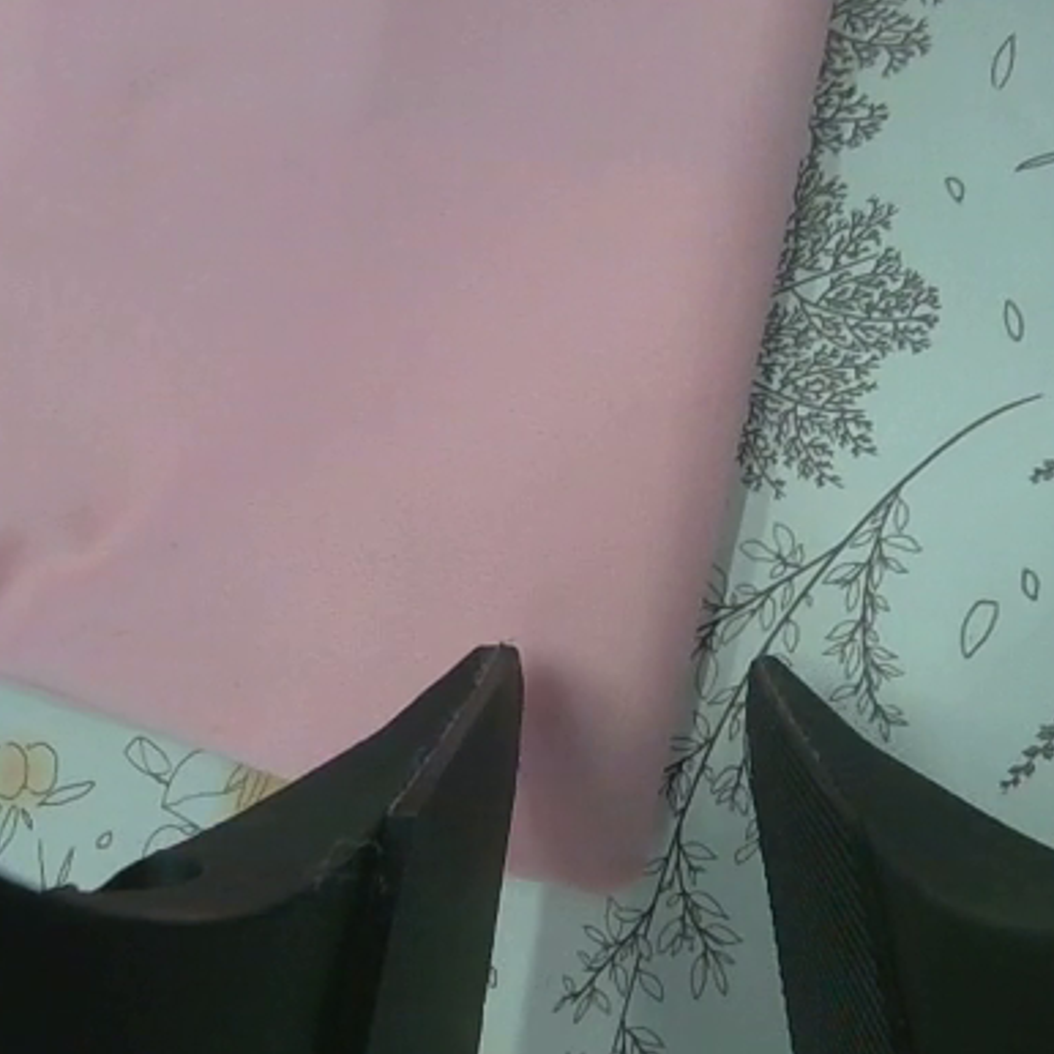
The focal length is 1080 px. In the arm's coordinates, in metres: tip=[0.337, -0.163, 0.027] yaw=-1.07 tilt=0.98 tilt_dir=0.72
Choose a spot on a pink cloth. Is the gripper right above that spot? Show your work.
Pink cloth: at (279, 252)
Spot straight below the gripper: (644, 668)
Gap right in the image ≈ -0.066 m
Gap up in the image ≈ 0.069 m
Image right, in the arm's axes = (cos(yaw), sin(yaw)) = (cos(-1.07), sin(-1.07)) = (0.480, -0.877)
Image up, in the arm's axes = (-sin(yaw), cos(yaw)) = (0.877, 0.480)
Move = gap right × image right + gap up × image up = -0.066 × (0.480, -0.877) + 0.069 × (0.877, 0.480) = (0.029, 0.091) m
Target = tip + move = (0.337, -0.163) + (0.029, 0.091) = (0.366, -0.072) m
Length of the move = √(0.029² + 0.091²) = 0.096 m
Lined up (within 0.02 m)? 0.096 ≥ 0.02, so no
